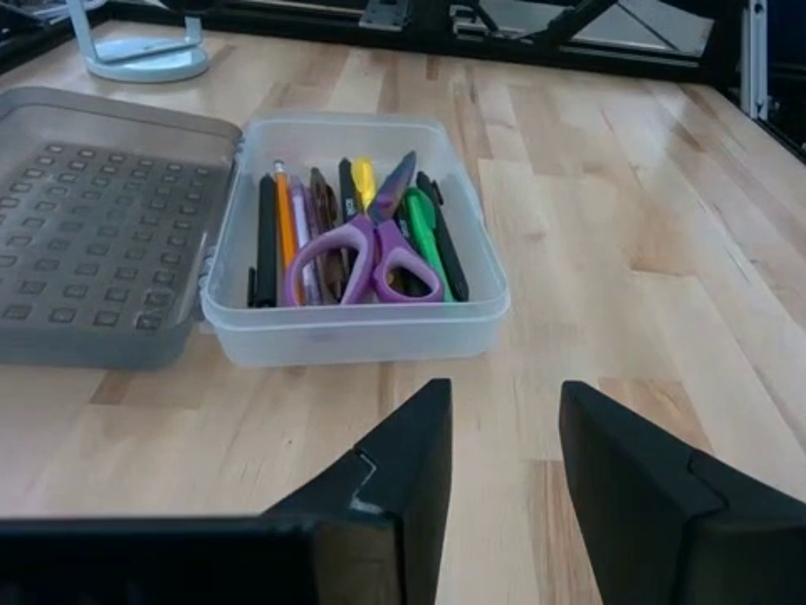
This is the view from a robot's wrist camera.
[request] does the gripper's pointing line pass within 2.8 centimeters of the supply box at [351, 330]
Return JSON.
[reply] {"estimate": false}
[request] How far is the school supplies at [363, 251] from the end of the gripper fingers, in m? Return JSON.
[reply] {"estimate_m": 0.188}
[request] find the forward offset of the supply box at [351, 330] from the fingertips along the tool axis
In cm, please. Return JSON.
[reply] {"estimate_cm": 11.7}
